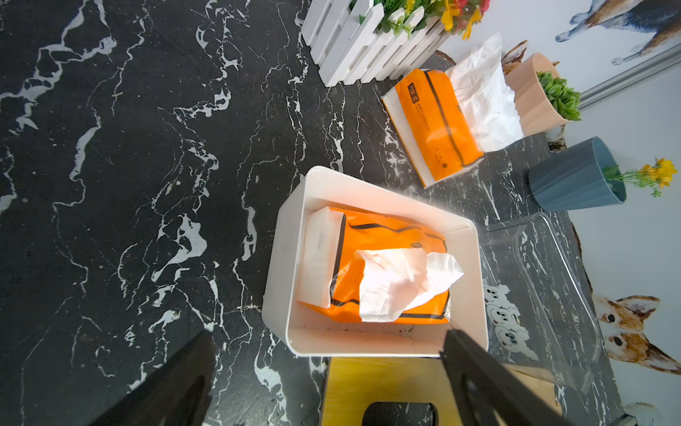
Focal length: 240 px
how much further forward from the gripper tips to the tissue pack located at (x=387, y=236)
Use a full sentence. Only counting the approach direction, the tissue pack located at (x=387, y=236) is forward of the fingertip plane by 13.2 cm.
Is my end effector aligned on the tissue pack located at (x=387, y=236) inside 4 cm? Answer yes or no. no
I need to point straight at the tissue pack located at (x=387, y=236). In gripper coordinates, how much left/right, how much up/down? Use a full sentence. The in-plane displacement from the gripper axis to the tissue pack located at (x=387, y=236) amounts to 5.3 cm right and 3.9 cm down.
